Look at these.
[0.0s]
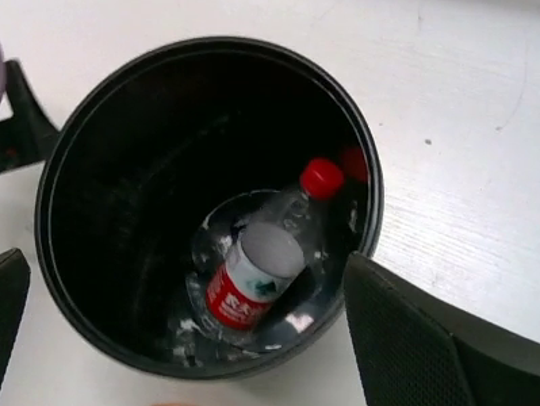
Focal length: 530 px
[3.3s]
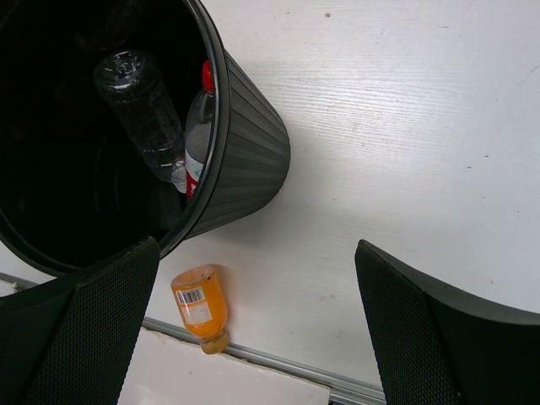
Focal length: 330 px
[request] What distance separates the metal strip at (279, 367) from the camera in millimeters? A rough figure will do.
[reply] 478 mm.
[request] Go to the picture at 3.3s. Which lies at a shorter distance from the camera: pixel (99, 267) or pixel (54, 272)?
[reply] Pixel (99, 267).
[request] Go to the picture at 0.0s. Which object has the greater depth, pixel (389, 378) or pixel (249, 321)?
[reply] Pixel (249, 321).
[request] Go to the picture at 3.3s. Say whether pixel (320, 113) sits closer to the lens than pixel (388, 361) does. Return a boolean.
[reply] False
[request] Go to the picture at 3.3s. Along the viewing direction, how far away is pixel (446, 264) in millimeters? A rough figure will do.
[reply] 404 mm.
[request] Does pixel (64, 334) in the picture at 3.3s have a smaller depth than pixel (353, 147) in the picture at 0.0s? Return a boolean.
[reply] True
